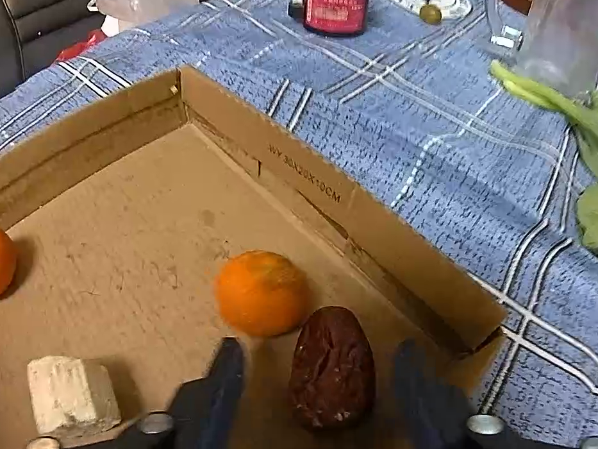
the orange seen at x=260, y=290 real width	33 millimetres
the wrinkled dark red date seen at x=331, y=389 - width	26 millimetres
point-to-point distance the wrinkled dark red date seen at x=331, y=389–the orange seen at x=260, y=290	41 millimetres
